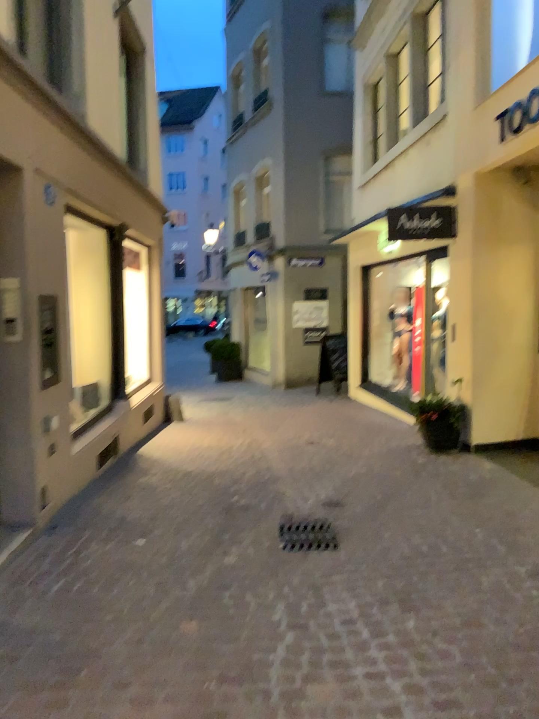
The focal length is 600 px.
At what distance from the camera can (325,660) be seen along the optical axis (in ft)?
7.88

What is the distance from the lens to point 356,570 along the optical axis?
11.1 ft

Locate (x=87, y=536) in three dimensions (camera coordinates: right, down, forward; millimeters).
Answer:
(-1169, 1191, 3844)

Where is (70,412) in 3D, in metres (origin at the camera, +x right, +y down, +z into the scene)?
(-1.52, 0.47, 4.56)

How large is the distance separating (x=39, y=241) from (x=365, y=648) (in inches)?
128

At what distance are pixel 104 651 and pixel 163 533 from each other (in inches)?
56.3

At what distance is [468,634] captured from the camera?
2568 millimetres

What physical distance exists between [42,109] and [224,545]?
3161 mm

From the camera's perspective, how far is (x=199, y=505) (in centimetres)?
446

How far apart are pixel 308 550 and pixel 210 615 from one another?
3.40 ft

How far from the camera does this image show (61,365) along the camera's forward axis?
176 inches

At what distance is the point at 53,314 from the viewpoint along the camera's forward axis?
4398 mm

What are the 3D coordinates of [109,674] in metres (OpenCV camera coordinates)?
(-0.61, 1.25, 2.31)

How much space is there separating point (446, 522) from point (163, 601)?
204 centimetres

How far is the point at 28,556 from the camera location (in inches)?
141

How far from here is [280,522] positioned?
4.11m

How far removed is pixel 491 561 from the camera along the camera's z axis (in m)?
3.32
